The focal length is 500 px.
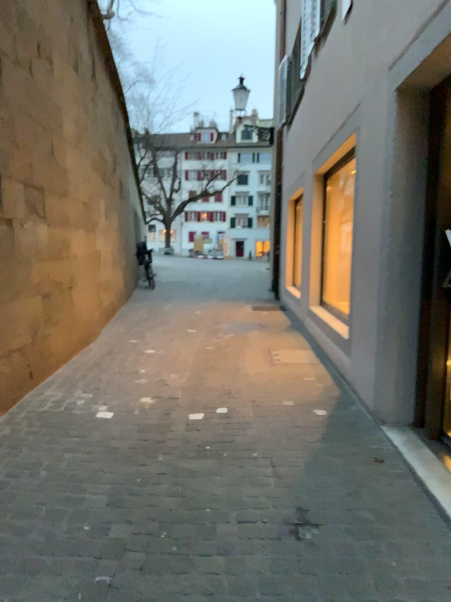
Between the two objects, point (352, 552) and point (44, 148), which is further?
point (44, 148)

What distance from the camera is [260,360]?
16.2 ft

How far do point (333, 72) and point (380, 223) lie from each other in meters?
2.16

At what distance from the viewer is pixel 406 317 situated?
10.3ft

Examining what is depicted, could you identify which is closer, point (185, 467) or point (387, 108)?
point (185, 467)

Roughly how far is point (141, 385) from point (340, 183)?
7.66ft

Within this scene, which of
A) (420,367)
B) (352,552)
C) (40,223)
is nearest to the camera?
(352,552)

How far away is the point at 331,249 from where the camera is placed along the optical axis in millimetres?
4328

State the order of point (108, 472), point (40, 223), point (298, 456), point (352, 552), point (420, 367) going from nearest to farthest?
point (352, 552) → point (108, 472) → point (298, 456) → point (420, 367) → point (40, 223)

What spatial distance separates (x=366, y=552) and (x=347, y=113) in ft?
10.5

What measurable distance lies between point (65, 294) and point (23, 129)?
156cm

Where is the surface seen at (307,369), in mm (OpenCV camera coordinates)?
(762, 684, 4594)

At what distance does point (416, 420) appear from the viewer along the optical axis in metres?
3.07

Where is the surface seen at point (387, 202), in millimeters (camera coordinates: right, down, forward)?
(1029, -581, 3166)

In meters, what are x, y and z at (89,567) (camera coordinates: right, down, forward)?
(-0.51, 1.03, 1.90)

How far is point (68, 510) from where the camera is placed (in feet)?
7.44

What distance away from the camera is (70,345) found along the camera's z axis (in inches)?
193

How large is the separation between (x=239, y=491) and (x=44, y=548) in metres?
0.90

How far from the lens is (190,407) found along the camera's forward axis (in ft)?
12.0

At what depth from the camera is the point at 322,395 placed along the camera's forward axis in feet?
12.6

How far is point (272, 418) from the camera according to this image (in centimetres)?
340

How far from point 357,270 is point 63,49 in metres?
3.69

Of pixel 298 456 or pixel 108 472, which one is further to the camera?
pixel 298 456
